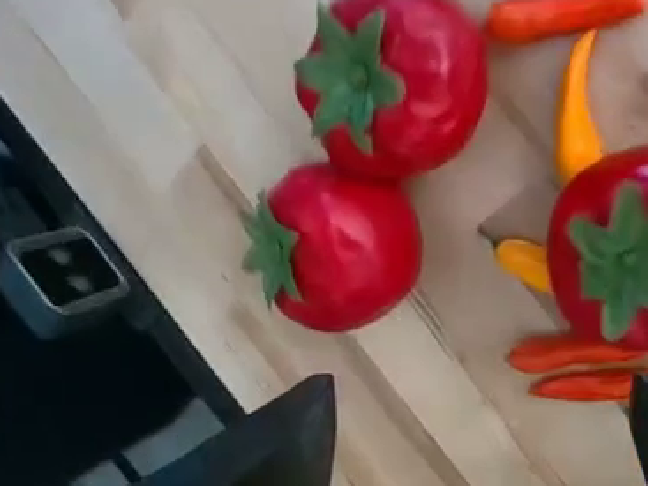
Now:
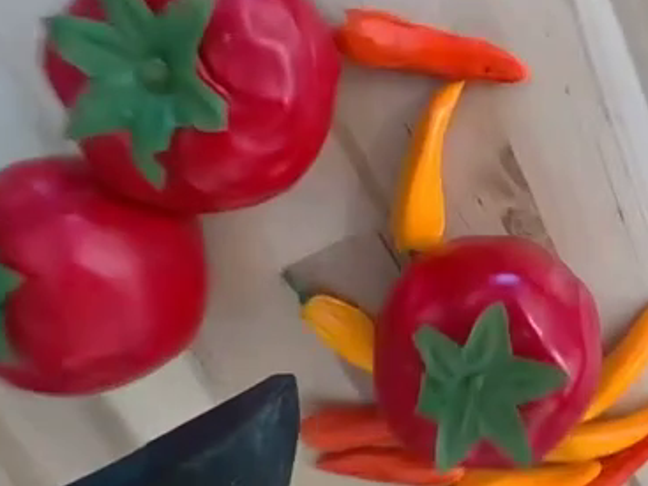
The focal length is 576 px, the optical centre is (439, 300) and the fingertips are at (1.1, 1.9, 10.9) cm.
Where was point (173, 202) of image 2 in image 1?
[383, 169]
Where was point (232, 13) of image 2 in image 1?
[398, 18]
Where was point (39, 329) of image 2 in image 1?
[313, 274]
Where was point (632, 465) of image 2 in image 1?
out of view
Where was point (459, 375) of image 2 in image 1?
[612, 255]
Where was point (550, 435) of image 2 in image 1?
out of view
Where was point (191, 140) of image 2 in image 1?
[385, 115]
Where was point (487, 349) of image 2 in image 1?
[631, 226]
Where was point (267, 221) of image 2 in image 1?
[460, 190]
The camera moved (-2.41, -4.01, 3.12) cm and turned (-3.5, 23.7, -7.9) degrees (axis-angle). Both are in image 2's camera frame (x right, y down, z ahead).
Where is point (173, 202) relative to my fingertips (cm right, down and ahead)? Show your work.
In image 1: (383, 169)
Lens distortion: small
With the camera's turn undone = (383, 169) rotated by (3.5, -23.7, 7.9) degrees = (139, 85)
Disparity in y = 85 - 202 = -117 px
Pixels from centre = 85 - 300 = -215 px
Depth = (focal length · move down - pixels from centre · move ahead) / disparity = (576 · (-4.01) - (-215) · 3.12) / (-117) = (-2309.76 - (-670.8)) / (-117) = -1638.96 / (-117) = 14.0 cm
Right of the camera = (x - centre x) · depth / focal length = (173 - 439) · 14.0 / 576 = -6.5 cm
Down from the camera = (y - centre y) · depth / focal length = (202 - 300) · 14.0 / 576 = -2.4 cm
Offset = (right, down, depth) - fingertips = (-6.5, -2.4, 14.0) - (1.1, 1.9, 10.9) = (-7.6, -4.3, 3.1) cm
Between the fingers? no
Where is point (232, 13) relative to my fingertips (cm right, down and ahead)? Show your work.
In image 1: (398, 18)
Lens distortion: small
With the camera's turn undone = (398, 18) rotated by (3.5, -23.7, 7.9) degrees = (181, -84)
Disparity in y = -84 - 13 = -97 px
Pixels from centre = -84 - 300 = -384 px
Depth = (focal length · move down - pixels from centre · move ahead) / disparity = (576 · (-4.01) - (-384) · 3.12) / (-97) = (-2309.76 - (-1198.08)) / (-97) = -1111.68 / (-97) = 11.5 cm
Right of the camera = (x - centre x) · depth / focal length = (232 - 439) · 11.5 / 576 = -4.1 cm
Down from the camera = (y - centre y) · depth / focal length = (13 - 300) · 11.5 / 576 = -5.7 cm
Offset = (right, down, depth) - fingertips = (-4.1, -5.7, 11.5) - (1.1, 1.9, 10.9) = (-5.2, -7.6, 0.6) cm
Between the fingers? no
